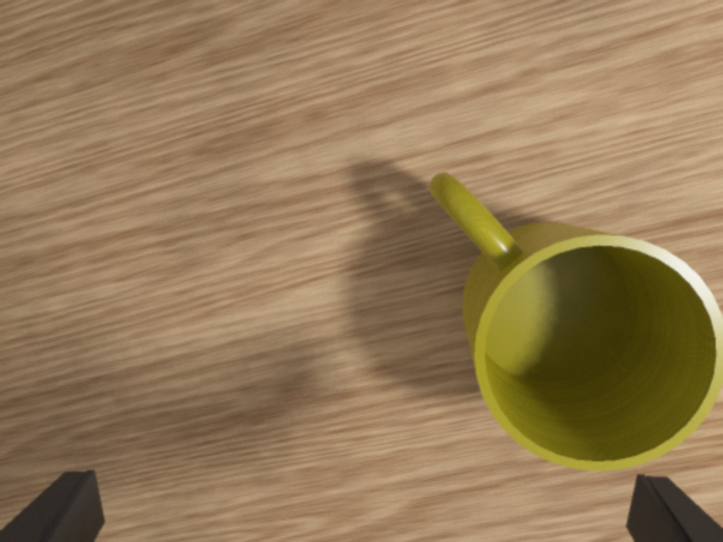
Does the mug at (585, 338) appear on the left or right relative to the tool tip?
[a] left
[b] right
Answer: b
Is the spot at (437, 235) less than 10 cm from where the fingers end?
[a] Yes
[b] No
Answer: b
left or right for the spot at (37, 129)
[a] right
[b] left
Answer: b
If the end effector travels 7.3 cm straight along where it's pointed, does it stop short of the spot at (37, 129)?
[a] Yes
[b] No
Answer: a
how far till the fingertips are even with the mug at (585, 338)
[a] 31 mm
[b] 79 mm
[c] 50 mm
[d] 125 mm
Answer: d
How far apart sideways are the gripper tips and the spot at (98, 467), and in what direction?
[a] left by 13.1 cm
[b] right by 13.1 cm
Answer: a
